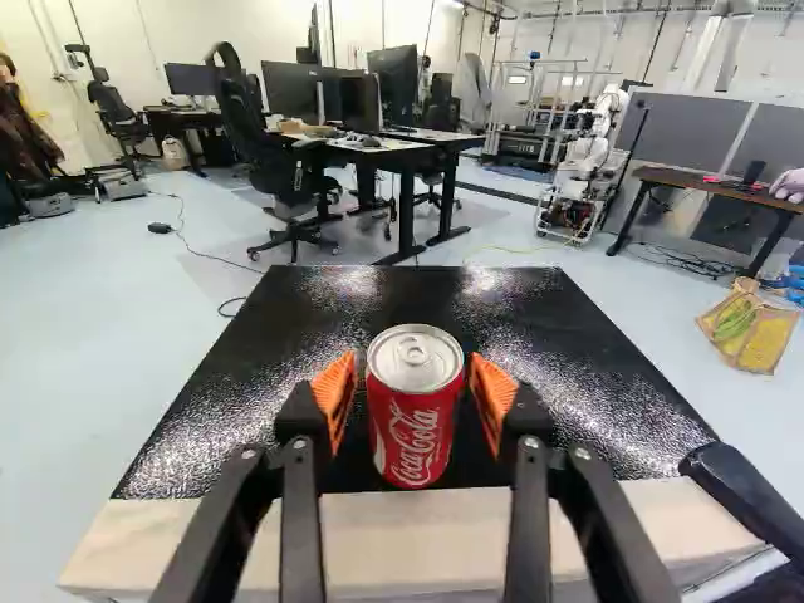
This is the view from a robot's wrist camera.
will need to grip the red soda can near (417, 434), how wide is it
It's about 0.051 m across.
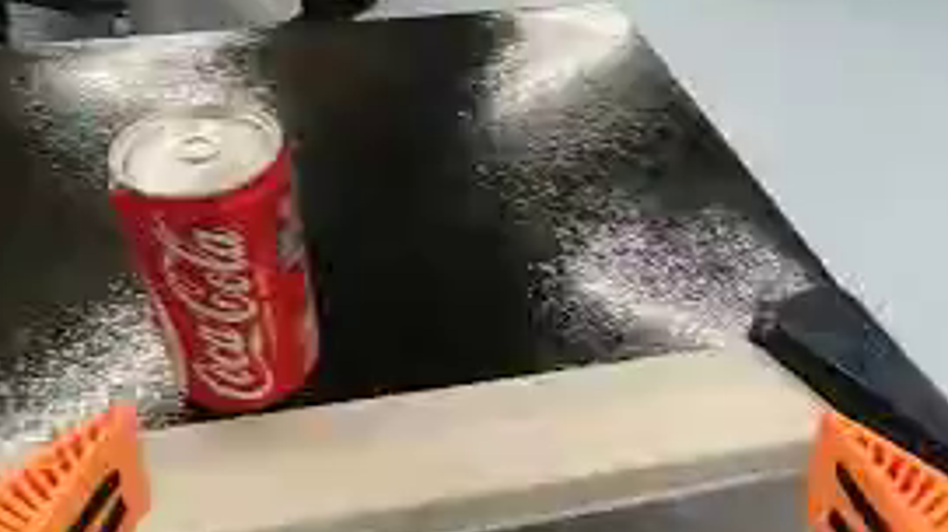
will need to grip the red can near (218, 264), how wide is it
It's about 0.053 m across.
